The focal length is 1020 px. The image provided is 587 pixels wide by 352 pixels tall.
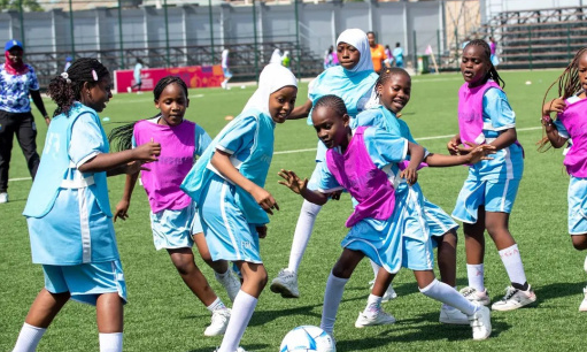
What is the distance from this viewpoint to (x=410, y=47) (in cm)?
5425

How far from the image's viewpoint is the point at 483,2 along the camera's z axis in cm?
5472

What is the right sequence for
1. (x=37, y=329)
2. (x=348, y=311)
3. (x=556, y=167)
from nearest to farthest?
(x=37, y=329) < (x=348, y=311) < (x=556, y=167)

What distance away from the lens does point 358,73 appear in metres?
7.61

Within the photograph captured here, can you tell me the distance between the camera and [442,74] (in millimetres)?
46031

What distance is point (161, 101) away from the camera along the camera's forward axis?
6588 mm

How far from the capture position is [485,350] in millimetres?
5753

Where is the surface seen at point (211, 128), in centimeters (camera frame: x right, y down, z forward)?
(-178, -104, 2232)

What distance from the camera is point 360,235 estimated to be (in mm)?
5905

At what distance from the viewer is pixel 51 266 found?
5512 millimetres

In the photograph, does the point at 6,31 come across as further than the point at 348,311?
Yes

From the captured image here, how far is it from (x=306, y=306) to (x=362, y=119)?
1579 millimetres

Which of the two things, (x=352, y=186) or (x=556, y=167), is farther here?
(x=556, y=167)

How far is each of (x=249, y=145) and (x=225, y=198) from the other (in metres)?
0.32

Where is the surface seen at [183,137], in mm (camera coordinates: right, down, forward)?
(-723, -252, 6711)

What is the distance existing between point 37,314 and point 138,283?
98.6 inches

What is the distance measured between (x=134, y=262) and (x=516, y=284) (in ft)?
11.8

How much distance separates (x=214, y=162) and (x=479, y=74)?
205 centimetres

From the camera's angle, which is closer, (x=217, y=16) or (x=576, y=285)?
(x=576, y=285)

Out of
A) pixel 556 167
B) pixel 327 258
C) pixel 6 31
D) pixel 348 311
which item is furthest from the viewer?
pixel 6 31

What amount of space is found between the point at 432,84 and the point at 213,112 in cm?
1165

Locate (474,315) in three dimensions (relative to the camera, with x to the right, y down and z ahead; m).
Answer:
(1.06, 0.82, 5.96)

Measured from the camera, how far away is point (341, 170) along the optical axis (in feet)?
19.3
